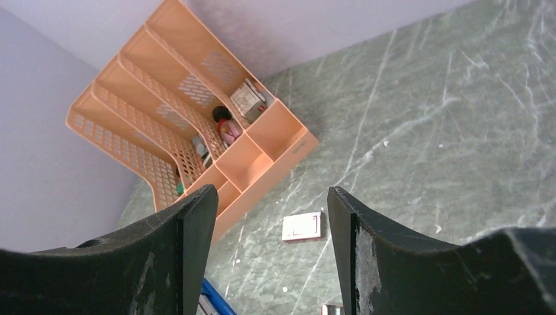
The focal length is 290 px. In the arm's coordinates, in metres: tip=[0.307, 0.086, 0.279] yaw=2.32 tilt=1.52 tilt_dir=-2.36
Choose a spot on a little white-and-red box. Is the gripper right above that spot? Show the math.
Little white-and-red box: at (301, 228)
Where the gripper would land: (405, 288)
Offset right in the picture: about -0.130 m
Offset up in the picture: about 0.099 m
Picture right, in the arm's axes = (cos(yaw), sin(yaw)) = (cos(2.32), sin(2.32)) = (-0.681, 0.732)
Picture up, in the arm's axes = (-sin(yaw), cos(yaw)) = (-0.732, -0.681)
Move = offset right * picture right + offset up * picture up = -0.130 * (-0.681, 0.732) + 0.099 * (-0.732, -0.681) = (0.016, -0.163) m
New position = tip + move = (0.307, 0.086) + (0.016, -0.163) = (0.323, -0.077) m
Length of the move = sqrt(0.016^2 + (-0.163)^2) = 0.164 m
Lined up (within 0.02 m)? 0.164 >= 0.02, so no
